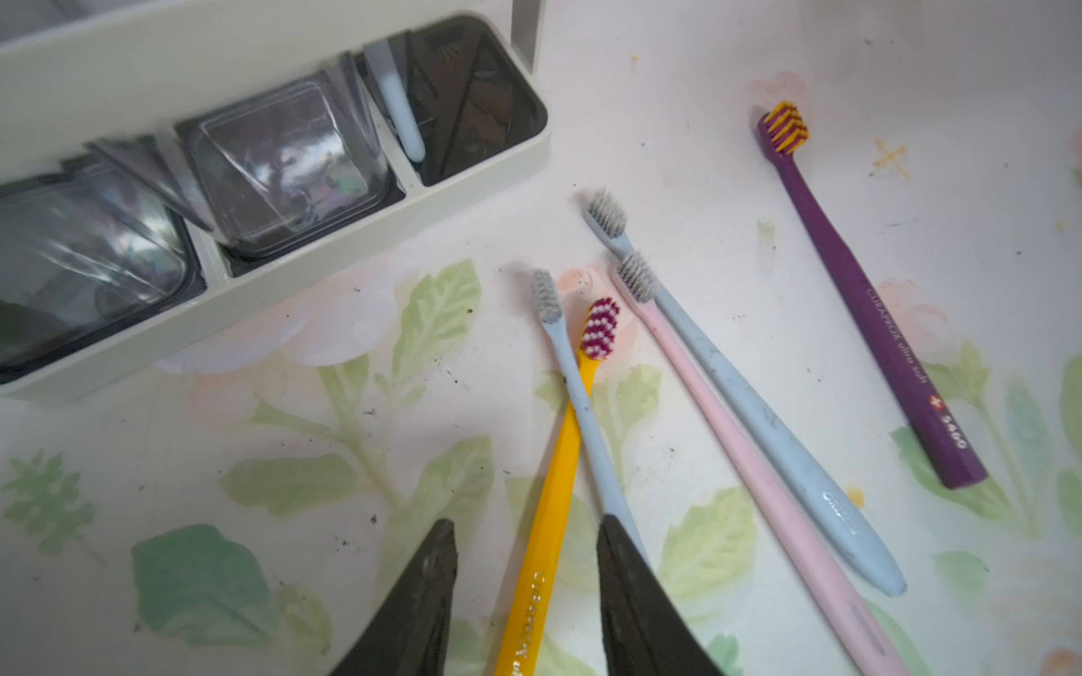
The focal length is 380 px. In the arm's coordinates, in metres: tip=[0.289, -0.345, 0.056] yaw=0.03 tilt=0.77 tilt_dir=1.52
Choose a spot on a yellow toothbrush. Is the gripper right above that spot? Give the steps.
Yellow toothbrush: pixel (603, 311)
Where the gripper would land: (519, 513)
Error right in the image ≈ 0.034 m
Error up in the image ≈ 0.073 m
Image right, in the arm's axes = (cos(yaw), sin(yaw)) = (cos(0.03), sin(0.03)) = (1.000, 0.030)
Image up, in the arm's axes = (-sin(yaw), cos(yaw)) = (-0.030, 1.000)
Move = error right · image right + error up · image up = 0.034 · (1.000, 0.030) + 0.073 · (-0.030, 1.000) = (0.032, 0.074) m
Target = tip + move = (0.289, -0.345) + (0.032, 0.074) = (0.321, -0.271) m
Length of the move = √(0.032² + 0.074²) = 0.081 m
Lined up (within 0.02 m)? 0.081 ≥ 0.02, so no
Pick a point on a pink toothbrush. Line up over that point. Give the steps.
Pink toothbrush: pixel (858, 630)
Where the gripper would land: (519, 513)
Error right in the image ≈ 0.125 m
Error up in the image ≈ -0.039 m
Image right, in the arm's axes = (cos(yaw), sin(yaw)) = (cos(0.03), sin(0.03)) = (1.000, 0.030)
Image up, in the arm's axes = (-sin(yaw), cos(yaw)) = (-0.030, 1.000)
Move = error right · image right + error up · image up = 0.125 · (1.000, 0.030) + (-0.039) · (-0.030, 1.000) = (0.126, -0.035) m
Target = tip + move = (0.289, -0.345) + (0.126, -0.035) = (0.415, -0.380) m
Length of the move = √(0.126² + (-0.035)²) = 0.131 m
Lined up before moving (within 0.02 m)? 0.131 ≥ 0.02, so no
